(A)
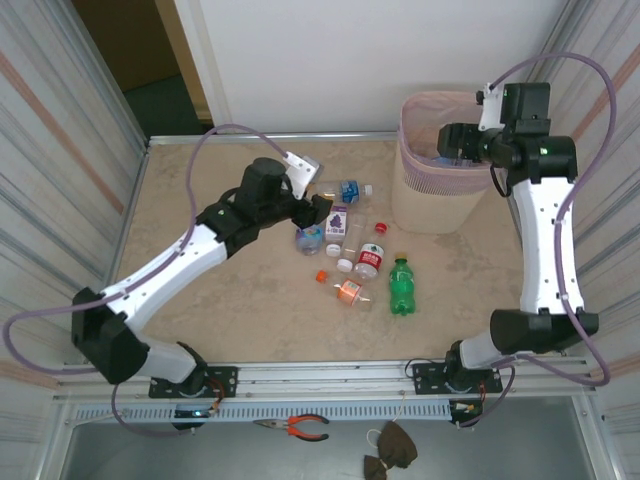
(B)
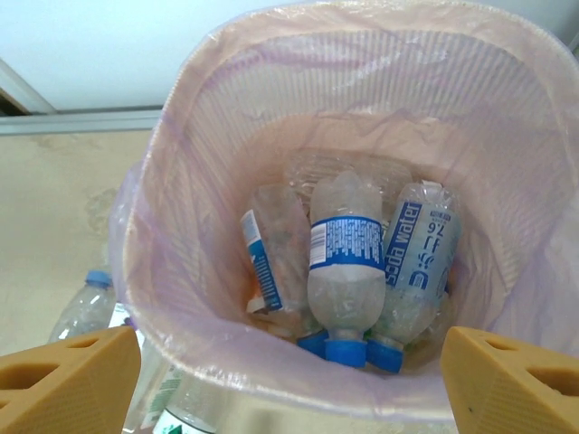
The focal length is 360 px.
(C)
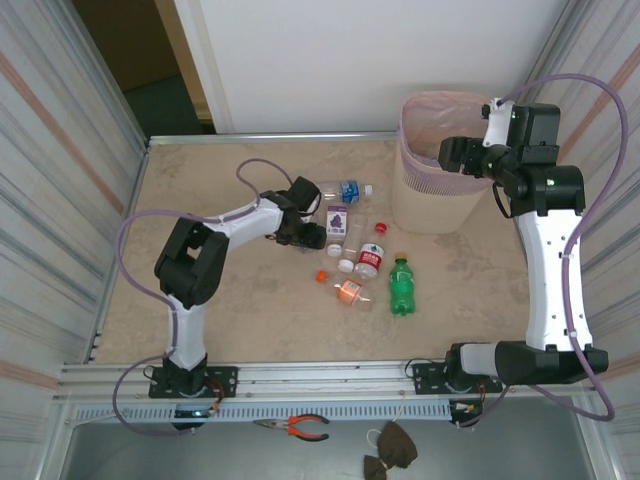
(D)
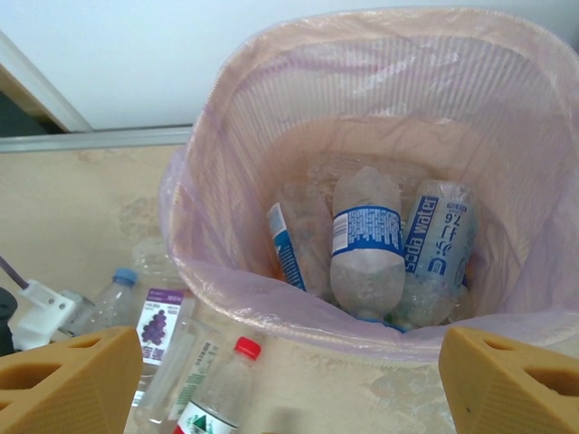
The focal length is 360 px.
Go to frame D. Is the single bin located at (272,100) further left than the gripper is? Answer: Yes.
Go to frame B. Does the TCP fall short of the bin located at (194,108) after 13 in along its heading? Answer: No.
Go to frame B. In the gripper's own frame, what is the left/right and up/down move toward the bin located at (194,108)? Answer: Lining up the fingers on the bin located at (194,108) means moving them 2.7 in to the left and 1.1 in up.
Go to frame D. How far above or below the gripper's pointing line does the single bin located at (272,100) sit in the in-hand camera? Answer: For the arm to point straight at the single bin located at (272,100), its up/down shift in the gripper's own frame is 0.8 in up.
